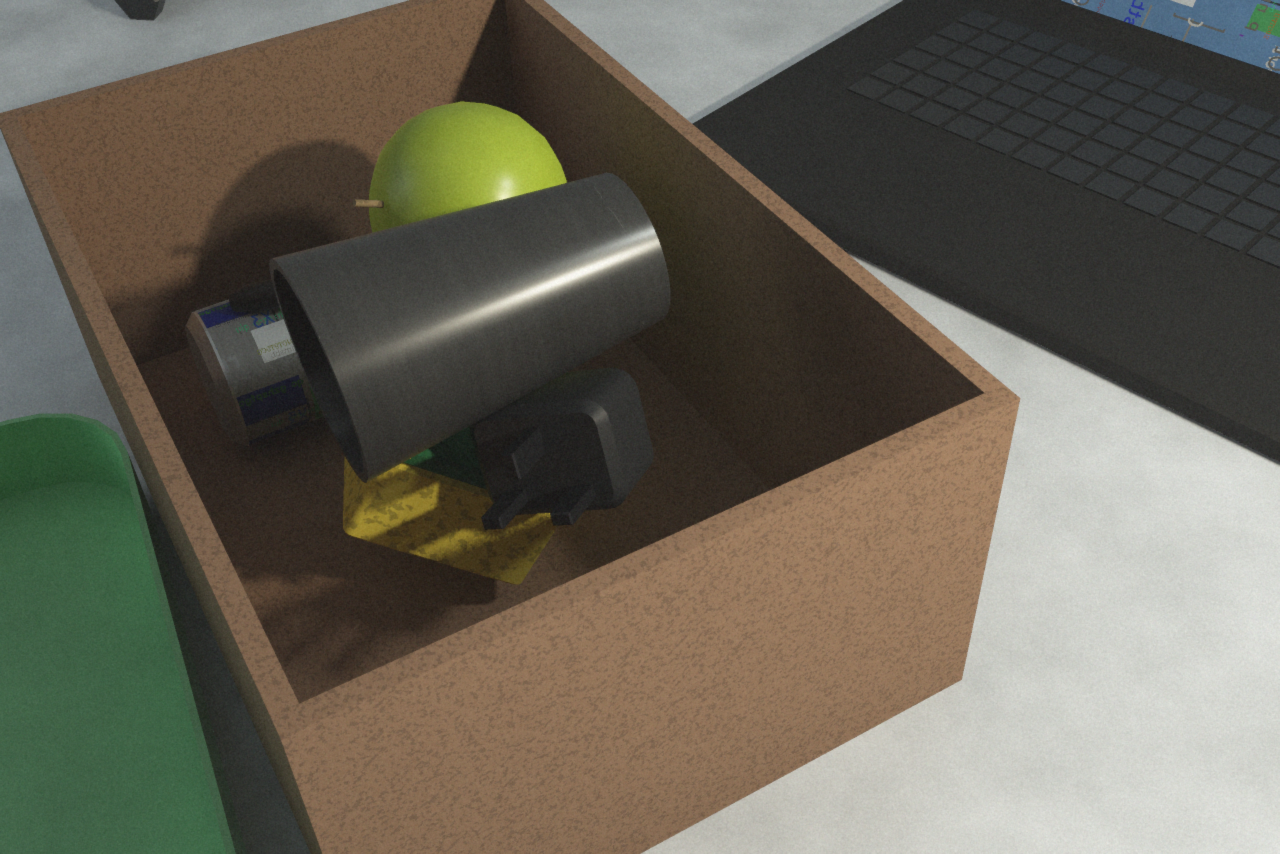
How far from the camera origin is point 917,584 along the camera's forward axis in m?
0.387

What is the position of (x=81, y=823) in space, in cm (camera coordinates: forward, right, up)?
(40.8, -16.5, -11.7)

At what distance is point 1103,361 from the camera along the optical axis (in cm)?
53.6

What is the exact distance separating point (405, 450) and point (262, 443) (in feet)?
0.569

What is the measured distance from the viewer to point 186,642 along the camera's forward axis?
449 mm

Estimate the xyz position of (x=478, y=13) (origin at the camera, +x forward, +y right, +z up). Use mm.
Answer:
(547, -64, 164)

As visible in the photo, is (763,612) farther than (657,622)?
Yes

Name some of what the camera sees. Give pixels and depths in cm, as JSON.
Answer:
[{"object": "cup", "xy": [466, 311], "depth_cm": 36.3}]

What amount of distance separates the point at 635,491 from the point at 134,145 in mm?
223

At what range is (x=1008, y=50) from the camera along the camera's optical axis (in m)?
0.709

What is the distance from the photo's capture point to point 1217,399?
1.682 ft

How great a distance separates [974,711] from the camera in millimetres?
430

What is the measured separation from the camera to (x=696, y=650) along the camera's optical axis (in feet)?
1.146

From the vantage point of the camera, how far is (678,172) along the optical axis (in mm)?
469

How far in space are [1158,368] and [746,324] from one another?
0.173 m

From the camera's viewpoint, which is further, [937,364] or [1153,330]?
[1153,330]

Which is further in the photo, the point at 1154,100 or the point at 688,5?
the point at 688,5

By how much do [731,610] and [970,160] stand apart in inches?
14.15
